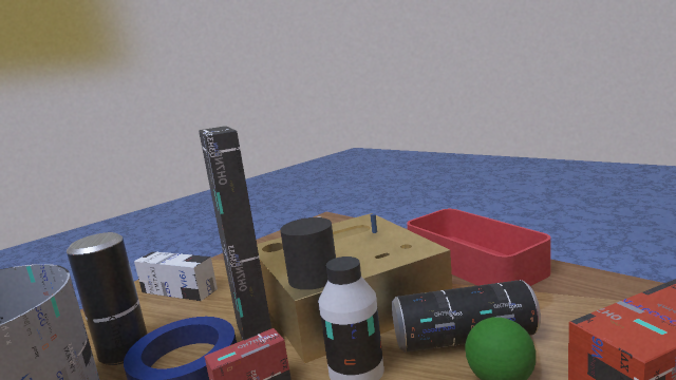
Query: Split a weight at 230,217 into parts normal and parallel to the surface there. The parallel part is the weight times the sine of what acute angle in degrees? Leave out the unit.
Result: 90
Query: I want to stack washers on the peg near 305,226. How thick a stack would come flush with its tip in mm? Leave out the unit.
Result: 57
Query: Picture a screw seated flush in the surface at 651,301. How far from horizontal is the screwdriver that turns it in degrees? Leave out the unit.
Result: 90
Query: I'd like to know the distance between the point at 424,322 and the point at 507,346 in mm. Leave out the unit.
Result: 83
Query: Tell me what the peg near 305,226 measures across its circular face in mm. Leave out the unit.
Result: 52
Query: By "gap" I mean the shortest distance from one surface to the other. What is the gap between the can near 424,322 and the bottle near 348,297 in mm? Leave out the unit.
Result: 19
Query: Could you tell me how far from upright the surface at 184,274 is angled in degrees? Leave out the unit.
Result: 0
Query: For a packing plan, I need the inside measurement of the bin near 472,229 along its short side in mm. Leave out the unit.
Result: 85
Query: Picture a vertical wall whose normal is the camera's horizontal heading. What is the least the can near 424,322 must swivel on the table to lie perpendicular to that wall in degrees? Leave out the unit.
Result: 89
